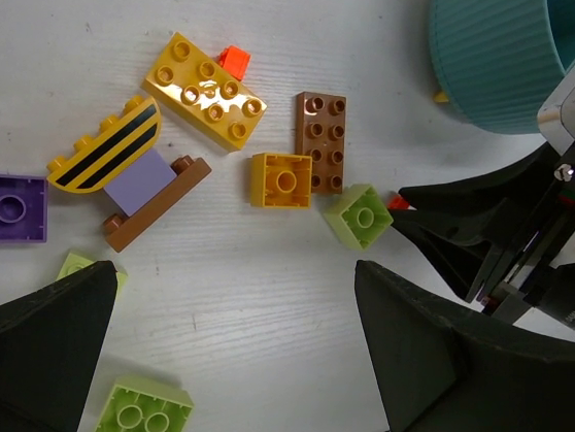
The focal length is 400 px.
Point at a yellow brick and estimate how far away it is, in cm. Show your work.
Location: (184, 79)
Edges: (159, 59), (253, 129)
Size in the image = √((253 - 159)² + (129 - 59)²) = 117 px
True size ≈ 6.2 cm
Depth = focal length · true size / size in the image = 400 · 6.2 / 117 = 21.2 cm
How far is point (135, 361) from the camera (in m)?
0.235
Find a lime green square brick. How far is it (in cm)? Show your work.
Location: (145, 414)
Edges: (106, 404), (182, 429)
Size in the image = √((182 - 106)² + (429 - 404)²) = 80 px
True size ≈ 4.5 cm
Depth = focal length · true size / size in the image = 400 · 4.5 / 80 = 22.5 cm
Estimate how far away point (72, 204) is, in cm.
21.5
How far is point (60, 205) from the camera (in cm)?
21.3
